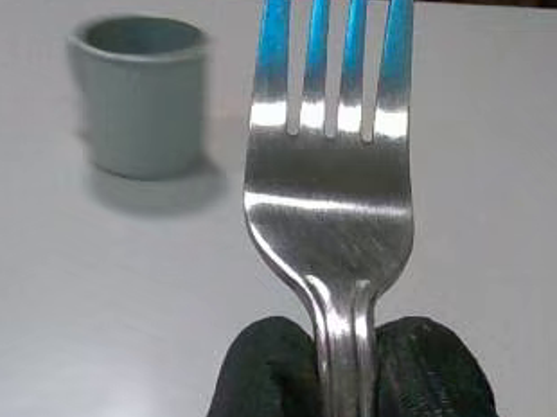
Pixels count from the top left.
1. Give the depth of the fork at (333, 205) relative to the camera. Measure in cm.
The camera is separated from the fork at (333, 205) by 11.5cm.
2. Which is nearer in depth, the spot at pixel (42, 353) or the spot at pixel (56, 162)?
In the comparison between the spot at pixel (42, 353) and the spot at pixel (56, 162), the closer to the camera is the spot at pixel (42, 353).
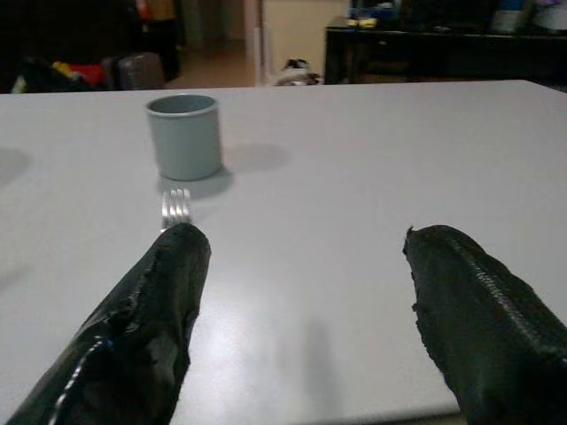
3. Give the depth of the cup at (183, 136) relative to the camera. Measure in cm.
The camera is separated from the cup at (183, 136) by 36.8cm.
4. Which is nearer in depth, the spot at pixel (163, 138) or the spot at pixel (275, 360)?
In the comparison between the spot at pixel (163, 138) and the spot at pixel (275, 360), the closer to the camera is the spot at pixel (275, 360).
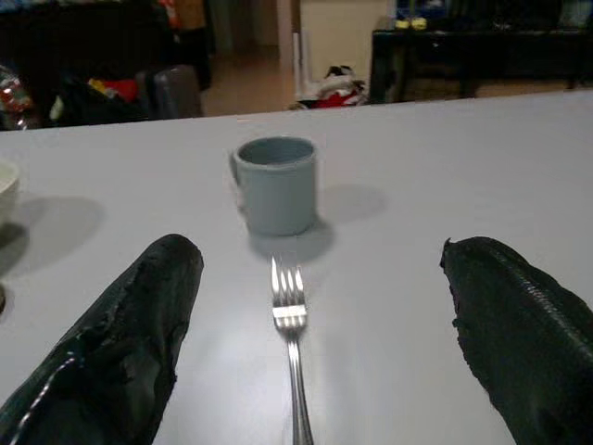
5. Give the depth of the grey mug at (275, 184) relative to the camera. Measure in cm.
The camera is separated from the grey mug at (275, 184) by 33.7cm.
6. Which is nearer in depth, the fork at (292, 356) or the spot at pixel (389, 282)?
In the comparison between the fork at (292, 356) and the spot at pixel (389, 282), the closer to the camera is the fork at (292, 356).
